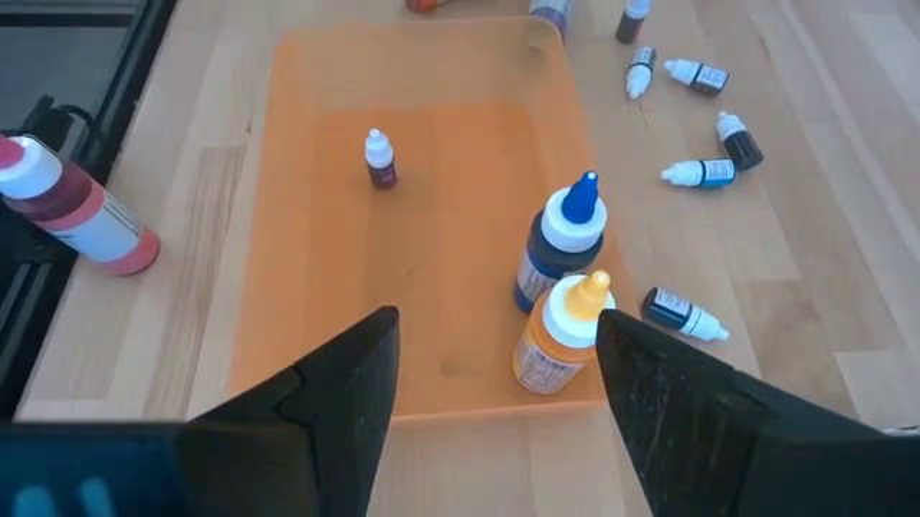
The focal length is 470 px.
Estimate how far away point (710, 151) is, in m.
0.35
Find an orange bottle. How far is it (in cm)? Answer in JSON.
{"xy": [554, 352], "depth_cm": 19.9}
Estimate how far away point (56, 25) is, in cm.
161.4
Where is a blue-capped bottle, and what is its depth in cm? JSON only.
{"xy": [567, 227], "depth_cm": 20.4}
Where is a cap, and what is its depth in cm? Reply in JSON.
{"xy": [378, 150], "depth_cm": 29.3}
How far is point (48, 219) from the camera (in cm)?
23.4
